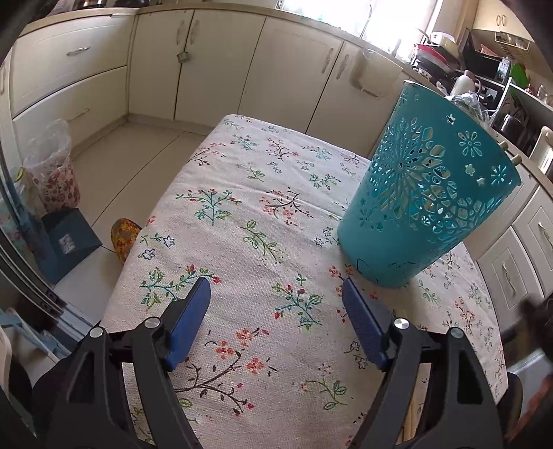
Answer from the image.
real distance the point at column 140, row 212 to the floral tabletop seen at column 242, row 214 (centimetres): 65.1
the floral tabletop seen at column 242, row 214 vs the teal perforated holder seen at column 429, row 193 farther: floral tabletop
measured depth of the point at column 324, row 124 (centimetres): 97.1
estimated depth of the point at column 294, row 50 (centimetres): 71.9
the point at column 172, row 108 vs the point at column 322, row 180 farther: point at column 172, row 108
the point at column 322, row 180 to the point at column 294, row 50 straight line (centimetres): 85.7
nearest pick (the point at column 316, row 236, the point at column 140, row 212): point at column 316, row 236
